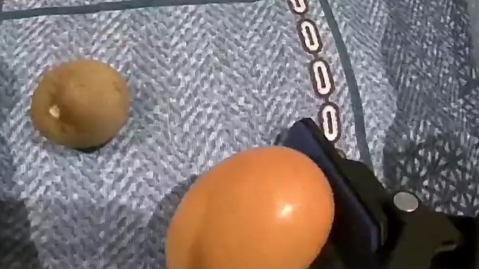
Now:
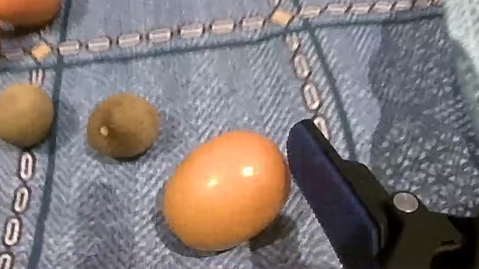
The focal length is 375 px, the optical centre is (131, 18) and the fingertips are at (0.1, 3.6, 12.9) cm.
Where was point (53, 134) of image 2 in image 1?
out of view
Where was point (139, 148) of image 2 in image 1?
[102, 136]
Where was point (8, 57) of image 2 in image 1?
out of view
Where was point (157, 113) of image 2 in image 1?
[126, 87]
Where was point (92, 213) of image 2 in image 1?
[42, 224]
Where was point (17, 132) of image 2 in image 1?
out of view
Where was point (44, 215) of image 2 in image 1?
out of view
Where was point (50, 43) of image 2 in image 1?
out of view
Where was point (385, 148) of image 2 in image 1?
[399, 145]
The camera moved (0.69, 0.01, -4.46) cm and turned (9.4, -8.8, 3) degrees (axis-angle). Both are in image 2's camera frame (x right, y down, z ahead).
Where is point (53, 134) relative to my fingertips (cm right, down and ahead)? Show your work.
Match in image 1: out of view, so can't triangulate
Depth ≈ 15.9 cm
Right of the camera ≈ -3.5 cm
Down from the camera ≈ 5.2 cm
From the fingertips = (right, down, depth) - fingertips = (-3.5, 5.2, 15.9) - (0.1, 3.6, 12.9) = (-3.6, 1.6, 3.0) cm
If I closed now, would that point be between the fingertips? no
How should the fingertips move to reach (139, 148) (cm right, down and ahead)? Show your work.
Match in image 1: (102, 136)
Lens distortion: small
With the camera's turn undone = (102, 136) rotated by (-9.4, 8.8, -3) degrees = (168, 208)
Shift in y = 208 - 148 = 60 px
Pixels from centre = 208 - 18 = 190 px
Depth = (focal length · move down - pixels from centre · move ahead) / shift = (375 · 0.01 - 190 · (-4.46)) / 60 = (3.75 - (-847.4)) / 60 = 851.15 / 60 = 14.2 cm
Right of the camera ≈ 0.3 cm
Down from the camera ≈ 5.1 cm
From the fingertips = (right, down, depth) - fingertips = (0.3, 5.1, 14.2) - (0.1, 3.6, 12.9) = (0.2, 1.5, 1.3) cm
If I closed now, would that point be between the fingertips? maybe
